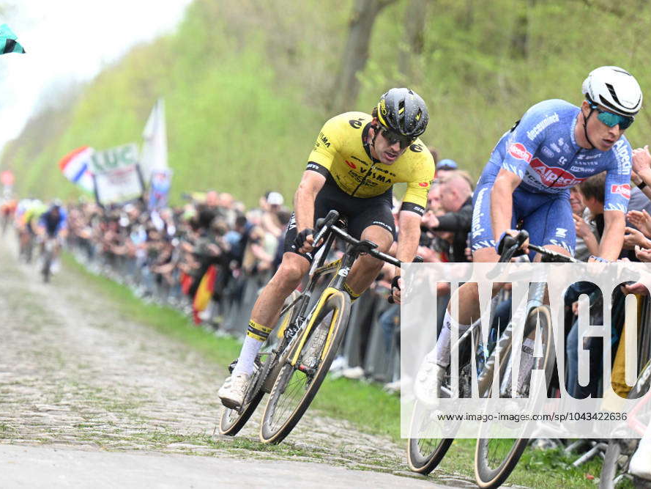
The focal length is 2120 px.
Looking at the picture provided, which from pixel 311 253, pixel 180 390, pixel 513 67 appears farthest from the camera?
pixel 513 67

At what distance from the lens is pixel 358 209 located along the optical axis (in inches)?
585

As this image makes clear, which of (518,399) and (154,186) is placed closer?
(518,399)

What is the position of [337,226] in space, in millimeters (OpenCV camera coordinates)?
(84, -119, 14312)

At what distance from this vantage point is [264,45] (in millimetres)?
70564

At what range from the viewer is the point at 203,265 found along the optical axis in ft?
132

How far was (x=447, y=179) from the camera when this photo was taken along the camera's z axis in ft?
65.6

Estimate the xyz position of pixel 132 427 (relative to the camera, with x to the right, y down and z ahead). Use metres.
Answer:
(-1.27, 1.20, 13.97)

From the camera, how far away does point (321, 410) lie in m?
20.1

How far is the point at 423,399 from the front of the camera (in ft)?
42.5

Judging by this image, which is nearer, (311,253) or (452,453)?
(311,253)

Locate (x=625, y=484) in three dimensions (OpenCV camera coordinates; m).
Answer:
(1.87, 1.49, 13.18)

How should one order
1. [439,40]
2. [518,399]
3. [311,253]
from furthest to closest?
[439,40] → [311,253] → [518,399]

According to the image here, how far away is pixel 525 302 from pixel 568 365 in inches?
161

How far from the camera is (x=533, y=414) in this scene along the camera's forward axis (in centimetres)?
1084

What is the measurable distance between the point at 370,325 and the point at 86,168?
39.6 m

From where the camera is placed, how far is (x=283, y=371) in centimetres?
1331

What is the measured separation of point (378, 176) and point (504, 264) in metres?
2.52

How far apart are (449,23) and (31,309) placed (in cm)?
1293

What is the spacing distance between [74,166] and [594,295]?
49.5 m

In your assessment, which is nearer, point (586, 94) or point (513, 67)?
point (586, 94)

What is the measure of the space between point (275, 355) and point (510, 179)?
199 centimetres

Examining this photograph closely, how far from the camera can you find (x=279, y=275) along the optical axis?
14.0 m
